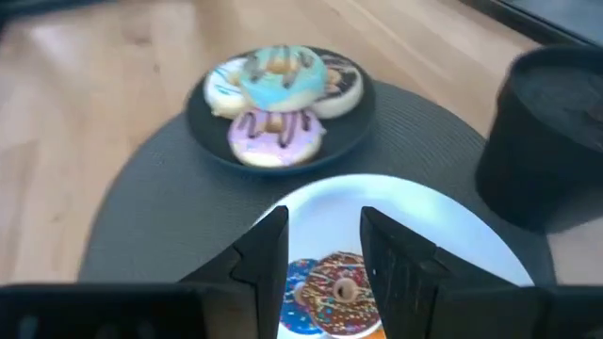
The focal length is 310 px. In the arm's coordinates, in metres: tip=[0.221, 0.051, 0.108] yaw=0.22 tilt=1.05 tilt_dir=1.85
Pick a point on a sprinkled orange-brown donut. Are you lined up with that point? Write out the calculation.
Sprinkled orange-brown donut: pixel (341, 288)
Where the gripper would land, going straight down: (333, 295)
Error right in the picture ~ 0.004 m
Error up in the picture ~ 0.006 m
Picture right, in the arm's axes = (cos(yaw), sin(yaw)) = (cos(0.22), sin(0.22)) = (0.976, 0.218)
Picture up, in the arm's axes = (-sin(yaw), cos(yaw)) = (-0.218, 0.976)
Move = error right * picture right + error up * picture up = 0.004 * (0.976, 0.218) + 0.006 * (-0.218, 0.976) = (0.003, 0.007) m
Goal = tip + move = (0.221, 0.051) + (0.003, 0.007) = (0.224, 0.058) m
Length of the move = sqrt(0.003**2 + 0.007**2) = 0.008 m
Lined up (within 0.02 m)? 0.008 < 0.02, so yes
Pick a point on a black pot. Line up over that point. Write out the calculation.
Black pot: pixel (552, 141)
Where the gripper would land, going straight down: (333, 295)
Error right in the picture ~ 0.130 m
Error up in the picture ~ 0.069 m
Picture right, in the arm's axes = (cos(yaw), sin(yaw)) = (cos(0.22), sin(0.22)) = (0.976, 0.218)
Picture up, in the arm's axes = (-sin(yaw), cos(yaw)) = (-0.218, 0.976)
Move = error right * picture right + error up * picture up = 0.130 * (0.976, 0.218) + 0.069 * (-0.218, 0.976) = (0.112, 0.096) m
Goal = tip + move = (0.221, 0.051) + (0.112, 0.096) = (0.333, 0.147) m
Length of the move = sqrt(0.112**2 + 0.096**2) = 0.148 m
Lined up already (within 0.02 m)? 0.148 >= 0.02, so no
